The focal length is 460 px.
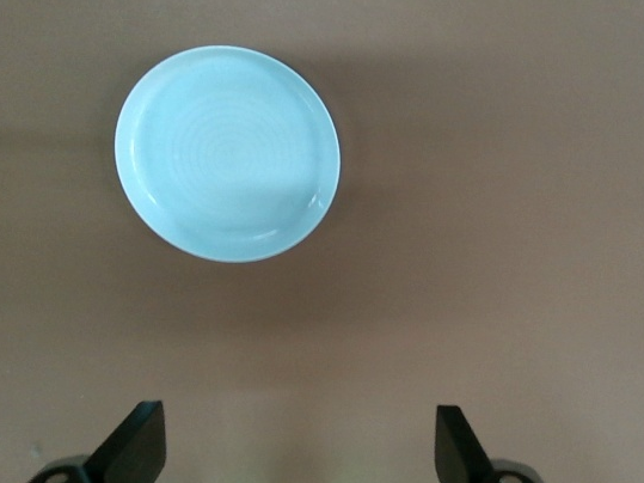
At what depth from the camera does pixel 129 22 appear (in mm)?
355

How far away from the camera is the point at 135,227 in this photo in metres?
0.431

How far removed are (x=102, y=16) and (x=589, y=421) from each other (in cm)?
71.0

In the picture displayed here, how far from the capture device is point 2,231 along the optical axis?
16.62 inches

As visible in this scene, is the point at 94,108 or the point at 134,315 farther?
the point at 134,315

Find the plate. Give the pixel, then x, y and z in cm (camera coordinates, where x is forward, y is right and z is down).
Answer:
(227, 154), at (40.5, -8.2, -7.5)

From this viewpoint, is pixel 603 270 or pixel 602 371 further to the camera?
pixel 602 371

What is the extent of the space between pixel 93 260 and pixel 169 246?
7.2cm

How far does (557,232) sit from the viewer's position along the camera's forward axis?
465 millimetres

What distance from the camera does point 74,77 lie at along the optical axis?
369 mm

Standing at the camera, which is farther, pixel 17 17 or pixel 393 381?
pixel 393 381

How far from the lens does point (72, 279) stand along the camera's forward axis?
0.449 metres

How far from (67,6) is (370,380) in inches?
18.03

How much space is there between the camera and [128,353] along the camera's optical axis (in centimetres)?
49.4

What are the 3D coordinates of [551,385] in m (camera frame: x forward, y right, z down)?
(0.564, 0.287, 0.180)

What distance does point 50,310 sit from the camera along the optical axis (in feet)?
1.519

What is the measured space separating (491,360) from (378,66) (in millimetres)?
360

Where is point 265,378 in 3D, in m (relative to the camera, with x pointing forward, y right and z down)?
(0.522, -0.063, 0.155)
